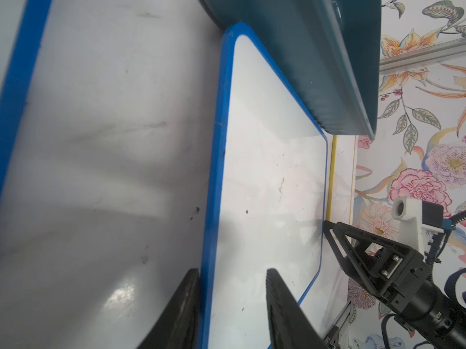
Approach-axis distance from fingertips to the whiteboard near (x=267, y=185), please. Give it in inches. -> ~2.8 inches
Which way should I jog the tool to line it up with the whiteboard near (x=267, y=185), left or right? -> Right
